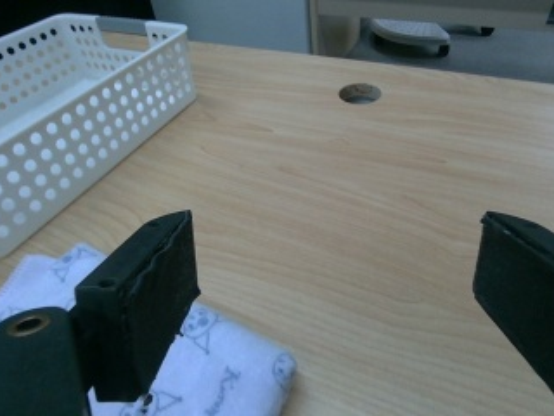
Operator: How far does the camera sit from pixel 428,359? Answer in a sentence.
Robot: The depth is 20.9 cm.
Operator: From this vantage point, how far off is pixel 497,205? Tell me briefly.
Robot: Looks like 28.5 cm.
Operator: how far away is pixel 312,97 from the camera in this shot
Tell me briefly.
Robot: 43.8 cm.
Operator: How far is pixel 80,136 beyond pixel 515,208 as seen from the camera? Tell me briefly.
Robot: About 5.4 cm further away.
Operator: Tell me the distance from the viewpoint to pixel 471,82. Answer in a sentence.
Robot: The camera is 42.4 cm from pixel 471,82.
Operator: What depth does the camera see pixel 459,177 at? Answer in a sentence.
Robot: I'd say 31.2 cm.
